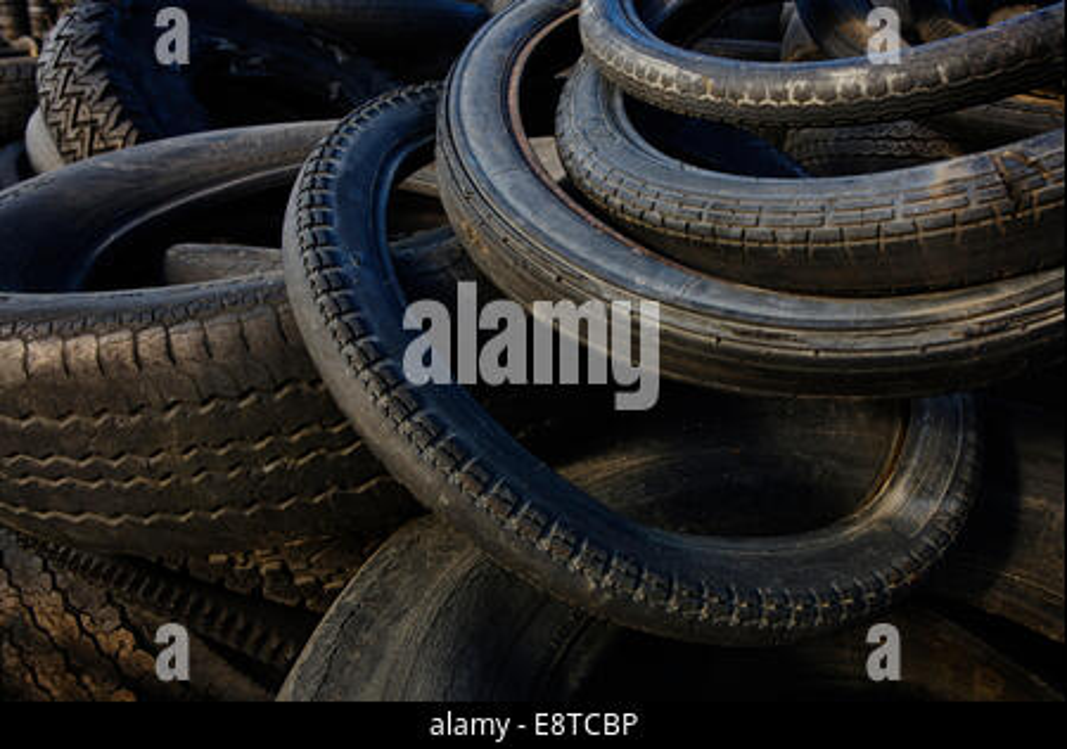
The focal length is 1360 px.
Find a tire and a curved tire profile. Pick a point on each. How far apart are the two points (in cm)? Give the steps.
Tire: pixel (579, 655), depth ~ 115.2 cm
Curved tire profile: pixel (546, 501), depth ~ 106.5 cm
Difference in the image plane ~ 14.1 cm
Depth difference = 115.2 - 106.5 = 8.7 cm
Distance = sqrt(difference in the image plane**2 + depth difference**2) = sqrt(14.1**2 + 8.7**2) = 16.6 cm
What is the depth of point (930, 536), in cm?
115.5
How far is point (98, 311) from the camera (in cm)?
117.3
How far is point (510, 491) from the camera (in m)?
1.059
